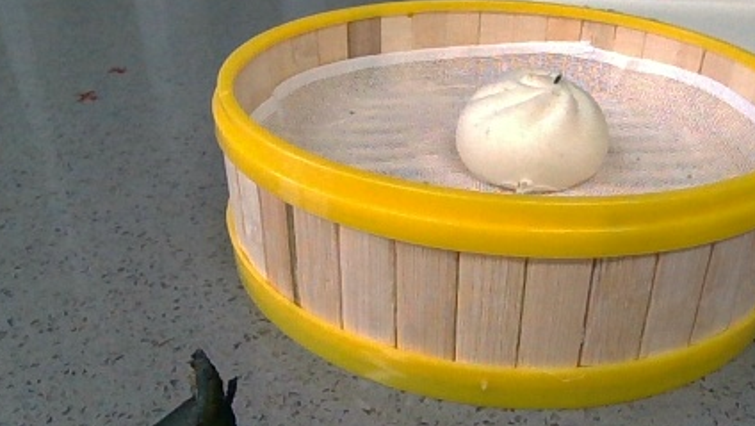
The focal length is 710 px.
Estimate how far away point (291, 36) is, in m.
0.303
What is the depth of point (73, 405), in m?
0.200
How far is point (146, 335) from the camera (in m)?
0.228
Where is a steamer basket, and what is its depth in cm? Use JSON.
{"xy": [513, 305], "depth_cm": 18.9}
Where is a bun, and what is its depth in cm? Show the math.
Pixel: (533, 131)
Edge pixels: (456, 131), (608, 131)
Apparent span = 608 - 456 = 152 px
Real span ≈ 5.8 cm
Distance = focal length · real span / apparent span = 710 · 5.8 / 152 = 27.1 cm
